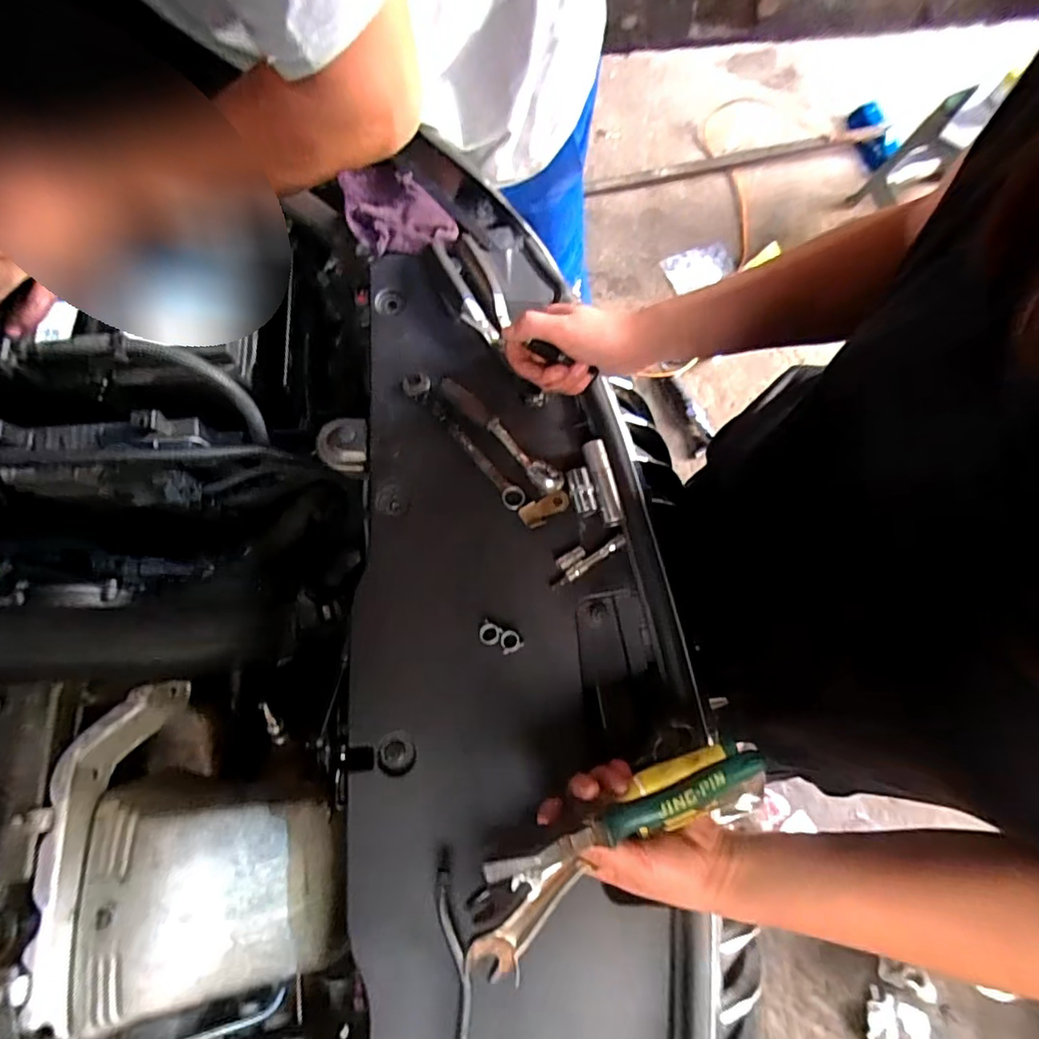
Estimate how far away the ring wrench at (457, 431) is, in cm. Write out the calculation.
Opposite edges: (408, 376), (519, 509)
Actual size across the line of sight ≈ 16.0 cm
Size in pixels = √((519 − 408)² + (509 − 376)²) = 173 px
Focal length ≈ 570 px
Depth = focal length × actual size ÷ size in pixels = 570 × 16.0 ÷ 173 = 52.7 cm
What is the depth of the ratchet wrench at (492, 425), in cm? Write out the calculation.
Opposite edges: (443, 377), (557, 491)
Actual size across the line of sight ≈ 14.6 cm
Size in pixels = √((557 − 443)² + (491 − 377)²) = 161 px
Depth = focal length × actual size ÷ size in pixels = 570 × 14.6 ÷ 161 = 51.7 cm
